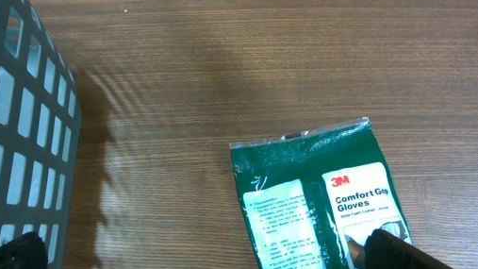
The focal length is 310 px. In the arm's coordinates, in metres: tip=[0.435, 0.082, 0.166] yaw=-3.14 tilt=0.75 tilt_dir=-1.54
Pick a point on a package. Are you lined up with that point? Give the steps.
Package: pixel (317, 193)
Going straight down, the gripper lands at: (209, 238)
Offset right in the picture ≈ 0.091 m
Offset up in the picture ≈ 0.038 m
Picture right, in the arm's axes = (cos(yaw), sin(yaw)) = (cos(-3.14), sin(-3.14)) = (-1.000, -0.002)
Picture up, in the arm's axes = (-sin(yaw), cos(yaw)) = (0.002, -1.000)
Move = offset right × picture right + offset up × picture up = 0.091 × (-1.000, -0.002) + 0.038 × (0.002, -1.000) = (-0.091, -0.038) m
Target = tip + move = (0.435, 0.082) + (-0.091, -0.038) = (0.344, 0.044) m
Length of the move = √((-0.091)² + (-0.038)²) = 0.099 m
Lined up (within 0.02 m)? 0.099 ≥ 0.02, so no
